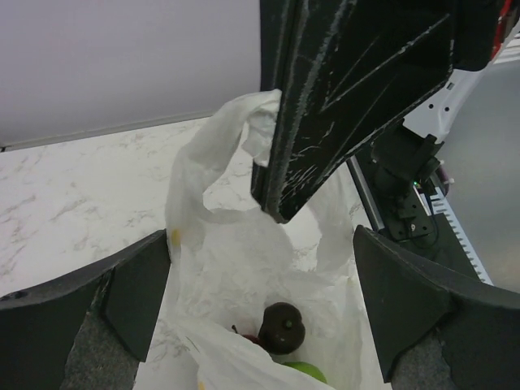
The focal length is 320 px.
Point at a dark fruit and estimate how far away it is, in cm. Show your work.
Location: (282, 331)
Edge pixels: (262, 324), (304, 334)
Size in pixels = sqrt((304 - 262)^2 + (334 - 324)^2) = 43 px
Physical size: about 5.1 cm
Depth = focal length * physical size / size in pixels = 320 * 5.1 / 43 = 38.0 cm
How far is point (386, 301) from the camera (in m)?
0.110
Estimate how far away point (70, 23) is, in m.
0.517
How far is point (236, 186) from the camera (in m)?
0.568
